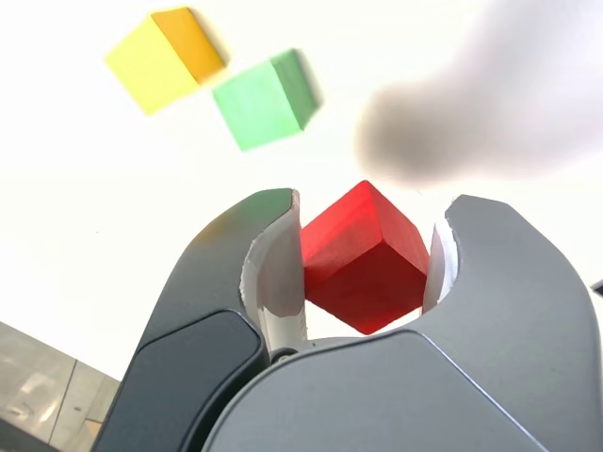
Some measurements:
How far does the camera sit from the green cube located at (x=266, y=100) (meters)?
0.186
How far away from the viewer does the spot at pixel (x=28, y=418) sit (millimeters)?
2816
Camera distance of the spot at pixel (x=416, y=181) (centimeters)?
23.5
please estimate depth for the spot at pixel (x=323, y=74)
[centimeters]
21.1
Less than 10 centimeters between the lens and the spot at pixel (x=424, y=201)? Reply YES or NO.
NO.
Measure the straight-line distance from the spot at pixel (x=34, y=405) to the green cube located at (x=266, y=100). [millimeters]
3411
